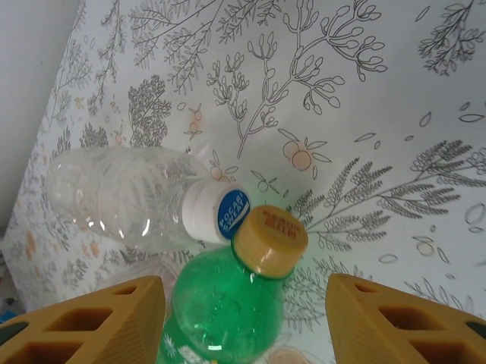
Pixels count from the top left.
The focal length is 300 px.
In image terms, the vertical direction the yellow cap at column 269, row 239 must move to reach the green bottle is down.
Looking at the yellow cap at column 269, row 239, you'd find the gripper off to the left in this shot.
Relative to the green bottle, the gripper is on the right.
